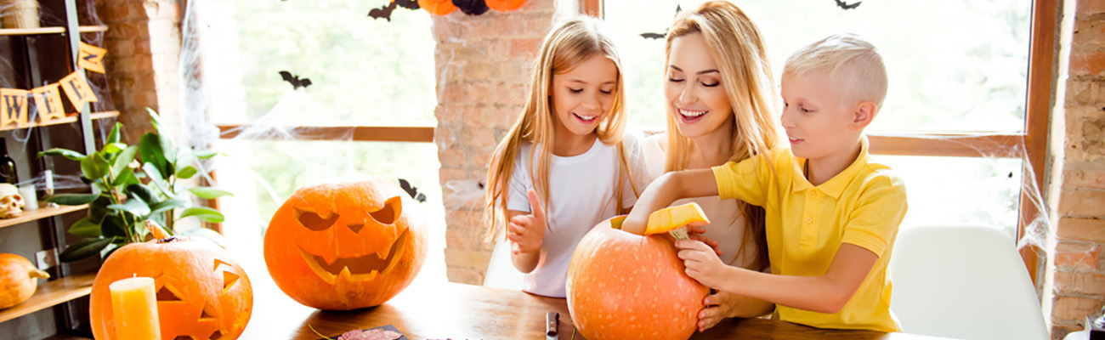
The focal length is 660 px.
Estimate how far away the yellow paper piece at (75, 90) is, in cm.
297.3
